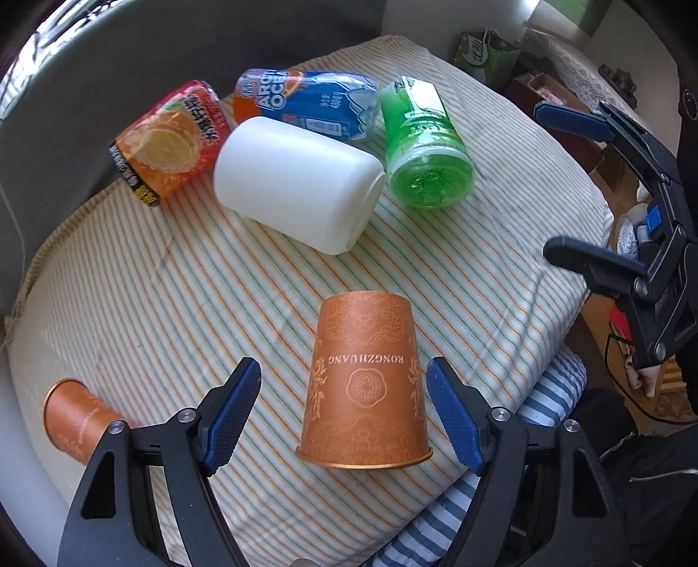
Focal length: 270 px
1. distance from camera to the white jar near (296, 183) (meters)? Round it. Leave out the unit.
0.14
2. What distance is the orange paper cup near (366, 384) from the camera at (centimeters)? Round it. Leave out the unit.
11
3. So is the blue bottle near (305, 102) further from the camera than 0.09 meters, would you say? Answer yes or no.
yes
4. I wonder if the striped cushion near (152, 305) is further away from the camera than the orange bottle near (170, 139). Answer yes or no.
yes
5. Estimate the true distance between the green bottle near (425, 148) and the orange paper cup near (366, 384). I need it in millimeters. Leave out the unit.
147
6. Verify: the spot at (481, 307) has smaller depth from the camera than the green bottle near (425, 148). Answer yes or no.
no
